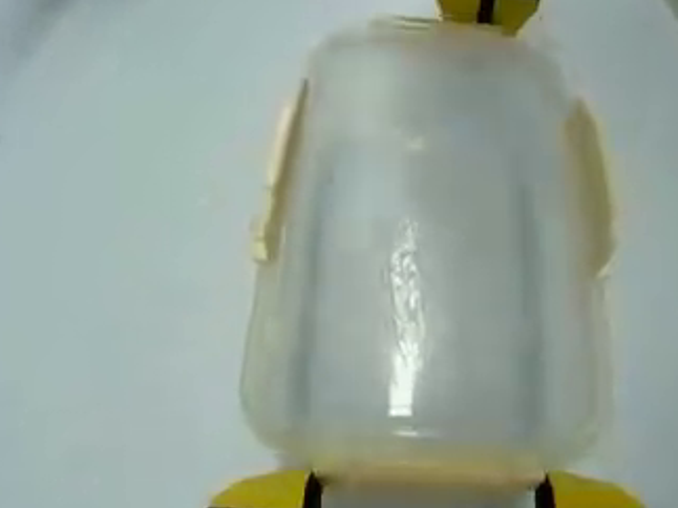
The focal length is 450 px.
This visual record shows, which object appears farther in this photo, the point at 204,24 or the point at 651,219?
the point at 204,24

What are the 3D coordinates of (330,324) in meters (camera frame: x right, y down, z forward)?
(-0.004, 0.027, 0.170)

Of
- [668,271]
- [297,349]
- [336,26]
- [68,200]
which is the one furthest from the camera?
[336,26]

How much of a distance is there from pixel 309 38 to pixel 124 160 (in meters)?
0.15

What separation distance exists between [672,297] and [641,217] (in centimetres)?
5.0

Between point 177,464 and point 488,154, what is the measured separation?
0.20 meters

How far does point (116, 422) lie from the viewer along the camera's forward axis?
191mm

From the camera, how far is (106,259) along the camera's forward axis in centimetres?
23.0

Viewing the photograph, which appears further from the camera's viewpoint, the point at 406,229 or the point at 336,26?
the point at 336,26

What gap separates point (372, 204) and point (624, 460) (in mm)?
164

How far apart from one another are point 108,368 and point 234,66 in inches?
8.11

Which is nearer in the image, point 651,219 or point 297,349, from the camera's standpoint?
point 297,349

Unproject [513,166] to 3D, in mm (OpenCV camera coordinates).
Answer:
(76, -40, 185)

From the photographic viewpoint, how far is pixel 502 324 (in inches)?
6.35

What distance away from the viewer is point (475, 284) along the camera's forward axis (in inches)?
6.61

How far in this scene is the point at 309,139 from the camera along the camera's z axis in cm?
20.0

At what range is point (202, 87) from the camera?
0.28m

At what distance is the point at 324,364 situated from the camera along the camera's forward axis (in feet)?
0.54

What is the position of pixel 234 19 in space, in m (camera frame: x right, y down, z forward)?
(-0.091, -0.181, 0.311)

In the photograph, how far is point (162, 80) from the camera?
28.8 centimetres

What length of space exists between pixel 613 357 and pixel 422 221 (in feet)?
0.37

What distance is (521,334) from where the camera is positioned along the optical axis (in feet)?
0.52

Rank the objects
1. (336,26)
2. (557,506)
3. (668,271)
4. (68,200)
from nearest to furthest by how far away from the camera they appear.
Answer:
(557,506)
(668,271)
(68,200)
(336,26)
